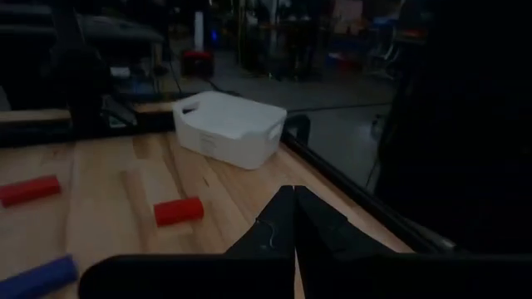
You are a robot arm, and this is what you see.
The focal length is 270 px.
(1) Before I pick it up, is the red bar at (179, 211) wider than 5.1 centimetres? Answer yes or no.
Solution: no
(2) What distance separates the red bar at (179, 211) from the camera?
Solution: ~350 millimetres
